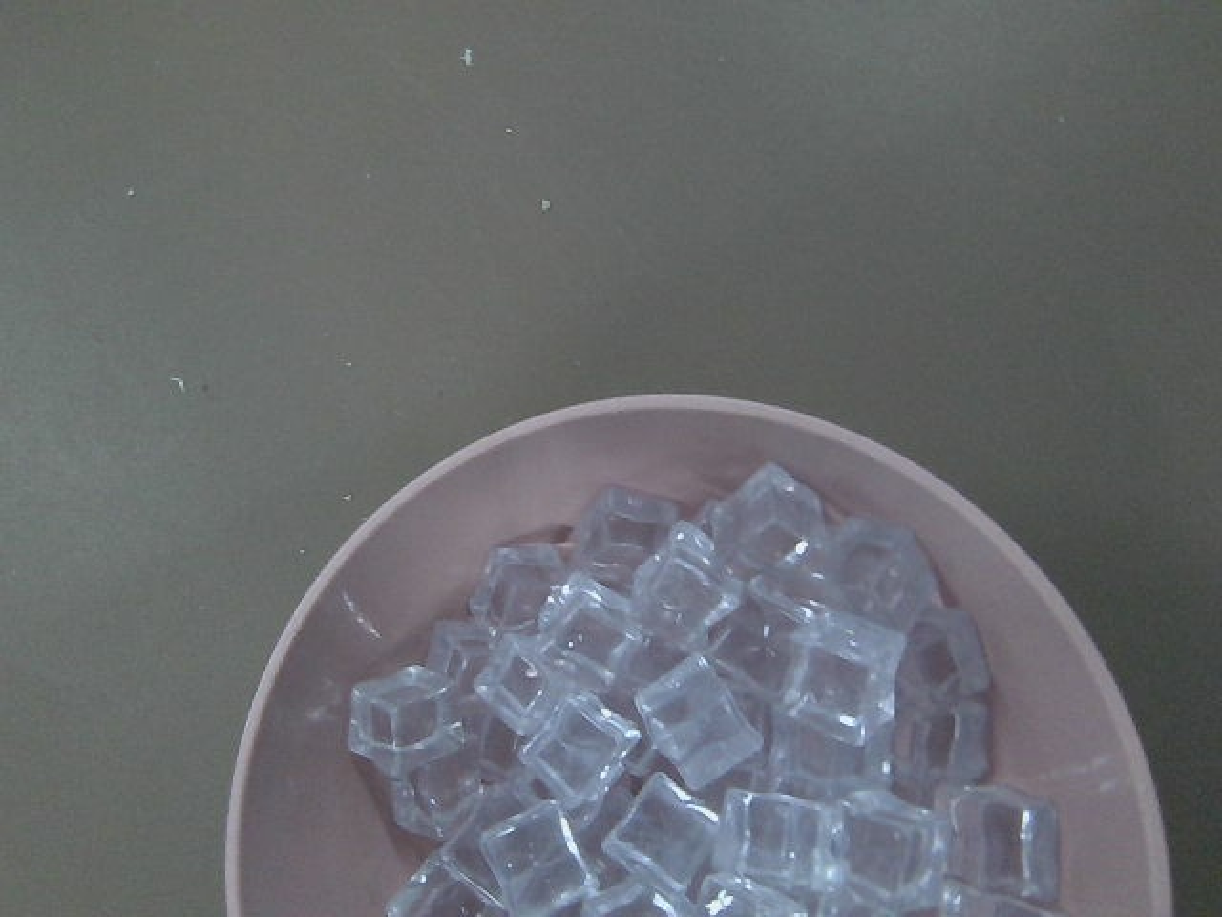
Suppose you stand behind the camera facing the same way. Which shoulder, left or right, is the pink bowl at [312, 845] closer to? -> left
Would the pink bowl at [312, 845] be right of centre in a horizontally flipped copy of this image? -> yes
